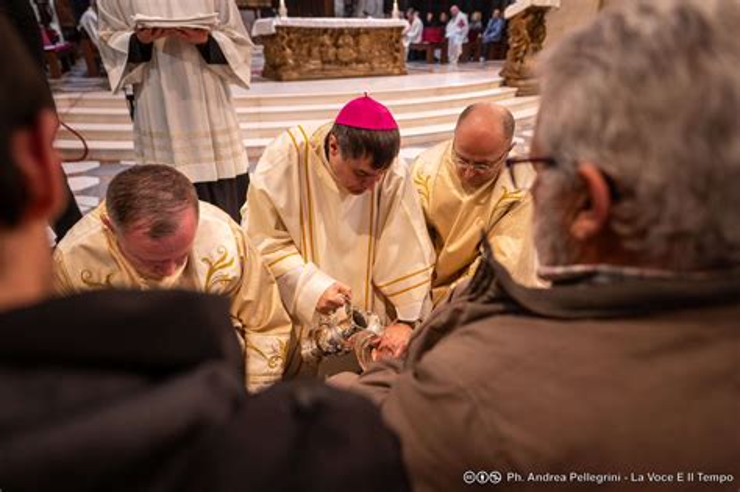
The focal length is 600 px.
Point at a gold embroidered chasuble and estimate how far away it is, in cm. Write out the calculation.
Position in the image: (199, 274)
Opposite edges: (67, 233), (289, 320)
Span in pixels = sqrt((289 - 67)^2 + (320 - 233)^2) = 238 px
True span: about 73.8 cm
Depth = focal length * true span / span in pixels = 600 * 73.8 / 238 = 186.1 cm
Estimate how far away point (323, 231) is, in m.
2.169
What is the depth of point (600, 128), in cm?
92.2
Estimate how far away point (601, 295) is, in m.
0.959
